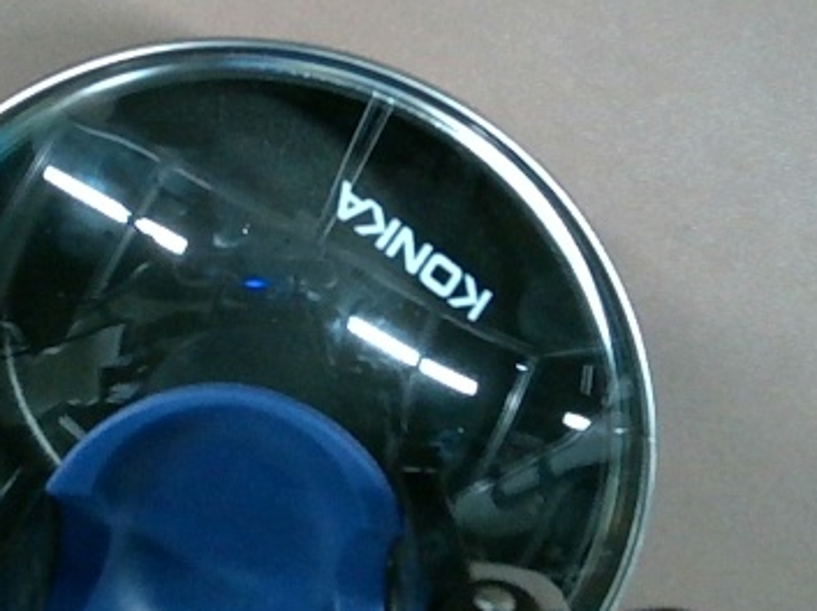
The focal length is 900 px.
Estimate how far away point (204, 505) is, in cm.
14.0
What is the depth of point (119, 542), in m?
0.14
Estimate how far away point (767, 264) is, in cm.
26.0
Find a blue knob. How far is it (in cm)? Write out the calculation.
Pixel: (204, 584)
Edges: (56, 562), (389, 573)
Span in the image = sqrt((389 - 56)**2 + (573 - 562)**2) = 333 px
Physical span ~ 5.1 cm
Depth = focal length * physical span / span in the image = 900 * 5.1 / 333 = 13.8 cm
